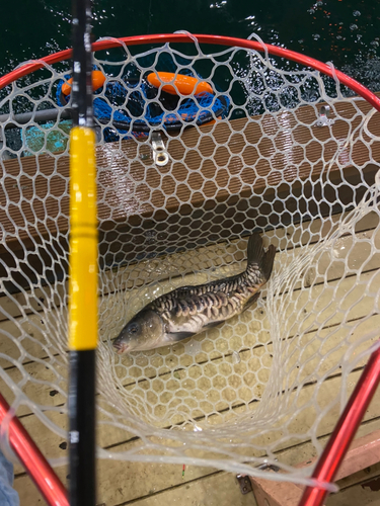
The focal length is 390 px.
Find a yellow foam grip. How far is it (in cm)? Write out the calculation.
Pixel: (83, 242)
Opposite edges: (81, 127), (83, 349)
Size in the image = √((83 − 81)² + (349 − 127)²) = 222 px
True size ≈ 24.0 cm
Depth = focal length × true size / size in the image = 390 × 24.0 / 222 = 42.2 cm
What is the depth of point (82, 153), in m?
0.442
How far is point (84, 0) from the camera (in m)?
0.446
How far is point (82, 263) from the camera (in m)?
0.421
